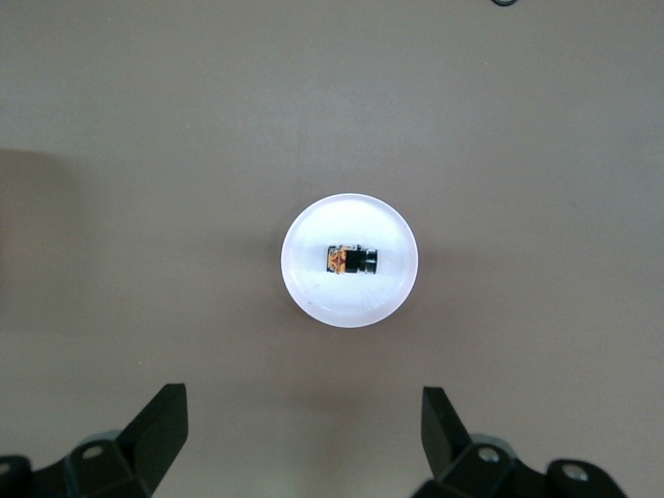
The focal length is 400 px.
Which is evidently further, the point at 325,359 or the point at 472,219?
the point at 325,359

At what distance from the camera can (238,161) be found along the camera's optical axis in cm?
54.1

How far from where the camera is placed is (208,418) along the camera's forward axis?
60.5cm

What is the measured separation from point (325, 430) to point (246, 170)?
0.398 meters

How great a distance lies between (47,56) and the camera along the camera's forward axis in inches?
20.58

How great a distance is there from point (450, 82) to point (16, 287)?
2.209ft

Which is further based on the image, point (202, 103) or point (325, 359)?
point (325, 359)

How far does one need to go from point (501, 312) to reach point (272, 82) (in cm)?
44.7

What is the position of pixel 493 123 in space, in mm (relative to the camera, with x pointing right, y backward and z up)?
(210, -528, 167)

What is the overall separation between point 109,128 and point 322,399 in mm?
485

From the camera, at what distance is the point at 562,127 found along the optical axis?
527mm

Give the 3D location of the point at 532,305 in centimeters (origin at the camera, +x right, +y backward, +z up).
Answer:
(28.1, -56.8, -7.8)

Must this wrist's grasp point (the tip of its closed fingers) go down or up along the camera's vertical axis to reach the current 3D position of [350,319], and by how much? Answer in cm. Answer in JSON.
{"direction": "down", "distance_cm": 3.7}

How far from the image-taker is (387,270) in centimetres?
55.9

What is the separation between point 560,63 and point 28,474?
0.629m

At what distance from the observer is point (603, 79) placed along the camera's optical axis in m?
0.516

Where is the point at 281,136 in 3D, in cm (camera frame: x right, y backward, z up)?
(-7.1, -53.5, 15.2)

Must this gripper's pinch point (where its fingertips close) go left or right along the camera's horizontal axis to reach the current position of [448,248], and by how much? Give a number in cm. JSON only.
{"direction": "right", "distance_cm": 16.9}

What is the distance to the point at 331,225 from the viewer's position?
1.807 ft

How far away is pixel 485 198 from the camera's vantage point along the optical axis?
1.786 ft

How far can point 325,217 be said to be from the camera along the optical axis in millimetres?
548

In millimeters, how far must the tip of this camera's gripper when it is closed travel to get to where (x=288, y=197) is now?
410

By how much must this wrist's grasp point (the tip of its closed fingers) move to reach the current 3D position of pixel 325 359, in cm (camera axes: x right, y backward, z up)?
(-0.3, -42.3, -9.9)

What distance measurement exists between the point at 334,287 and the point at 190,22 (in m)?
0.397
